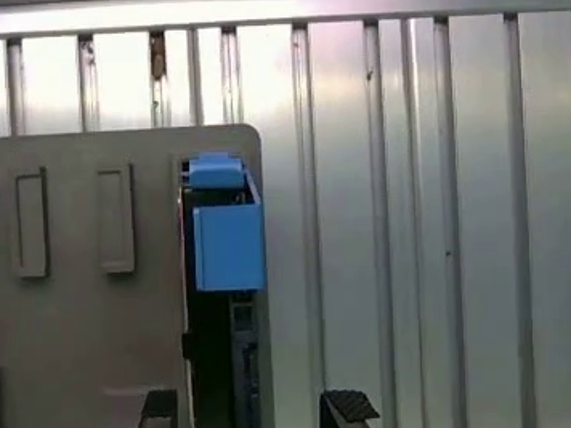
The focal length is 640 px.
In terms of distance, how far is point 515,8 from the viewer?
1.207ft

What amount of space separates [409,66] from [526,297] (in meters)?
0.148

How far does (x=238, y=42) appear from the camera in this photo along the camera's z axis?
35.1 cm

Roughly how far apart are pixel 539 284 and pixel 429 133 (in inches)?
4.23

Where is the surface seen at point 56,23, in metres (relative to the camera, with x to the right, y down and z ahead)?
(-0.127, -0.106, 0.336)

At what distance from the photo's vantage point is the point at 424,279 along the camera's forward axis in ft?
1.234

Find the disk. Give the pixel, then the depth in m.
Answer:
(225,342), 0.203 m

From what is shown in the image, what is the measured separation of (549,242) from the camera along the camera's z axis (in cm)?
38.3

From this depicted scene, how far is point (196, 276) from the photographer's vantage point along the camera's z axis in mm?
195

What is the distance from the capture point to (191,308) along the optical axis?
0.201 m

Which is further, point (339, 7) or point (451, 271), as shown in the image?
point (451, 271)

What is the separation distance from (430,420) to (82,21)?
0.984ft

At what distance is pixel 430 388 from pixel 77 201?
0.225 meters

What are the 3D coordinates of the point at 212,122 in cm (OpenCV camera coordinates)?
(-4.1, -5.1, 35.2)

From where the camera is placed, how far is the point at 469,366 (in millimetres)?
382

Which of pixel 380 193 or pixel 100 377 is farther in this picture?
pixel 380 193

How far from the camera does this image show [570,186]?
0.383 meters

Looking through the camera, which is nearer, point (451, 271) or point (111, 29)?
point (111, 29)
